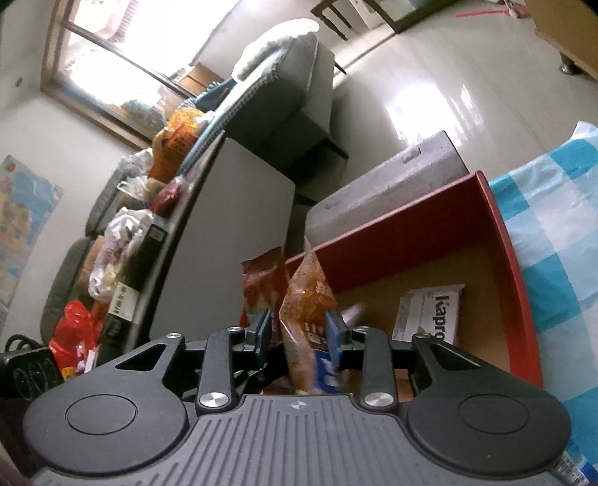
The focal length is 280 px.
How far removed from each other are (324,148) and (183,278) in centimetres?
80.1

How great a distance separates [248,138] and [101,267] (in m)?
0.64

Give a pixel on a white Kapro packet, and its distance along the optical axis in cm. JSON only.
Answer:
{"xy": [430, 314], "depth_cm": 19.7}

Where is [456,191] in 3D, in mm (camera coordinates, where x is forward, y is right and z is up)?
(183, 119, 47)

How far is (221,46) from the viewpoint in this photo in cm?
232.4

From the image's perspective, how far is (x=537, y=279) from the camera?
152 millimetres

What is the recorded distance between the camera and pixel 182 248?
1.781ft

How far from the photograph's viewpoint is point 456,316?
0.587 ft

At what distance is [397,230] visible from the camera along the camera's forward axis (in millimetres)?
227

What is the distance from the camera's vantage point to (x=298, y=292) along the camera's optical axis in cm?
13.2

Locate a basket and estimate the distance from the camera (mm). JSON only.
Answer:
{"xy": [179, 150], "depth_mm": 1070}

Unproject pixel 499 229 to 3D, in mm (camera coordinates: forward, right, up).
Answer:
(137, 121, 14)

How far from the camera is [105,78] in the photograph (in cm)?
183.2

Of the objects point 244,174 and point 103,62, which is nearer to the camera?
point 244,174

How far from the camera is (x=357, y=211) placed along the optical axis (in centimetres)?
38.0

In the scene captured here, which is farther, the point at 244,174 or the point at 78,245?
the point at 78,245

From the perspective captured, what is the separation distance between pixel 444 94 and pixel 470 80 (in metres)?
0.10

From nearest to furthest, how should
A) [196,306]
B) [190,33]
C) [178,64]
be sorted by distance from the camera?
[196,306] → [190,33] → [178,64]

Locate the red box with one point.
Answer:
[497,239]

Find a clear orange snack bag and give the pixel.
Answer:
(305, 299)

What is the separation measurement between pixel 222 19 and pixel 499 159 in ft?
9.53
